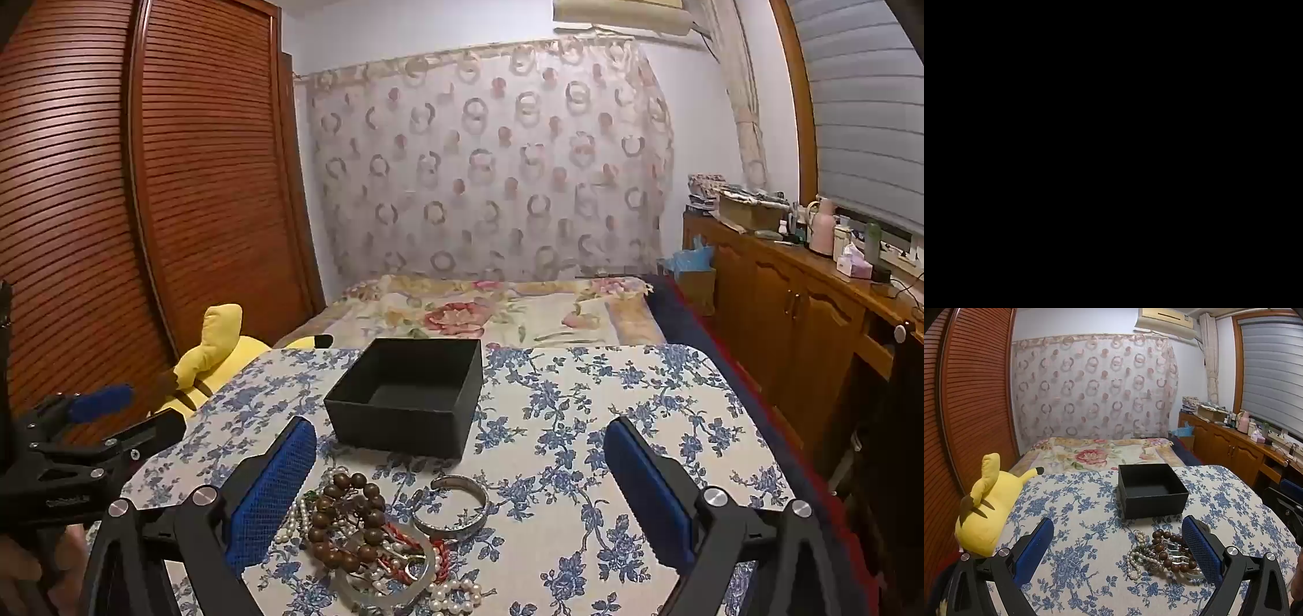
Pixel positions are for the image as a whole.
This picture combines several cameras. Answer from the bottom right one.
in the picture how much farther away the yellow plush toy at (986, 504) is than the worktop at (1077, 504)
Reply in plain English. Measured from the camera, the yellow plush toy at (986, 504) sits behind the worktop at (1077, 504) by 8.9 centimeters.
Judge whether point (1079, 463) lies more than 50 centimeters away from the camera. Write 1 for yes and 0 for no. 1
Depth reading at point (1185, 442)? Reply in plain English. Looking through the camera, point (1185, 442) is about 192.0 centimeters away.
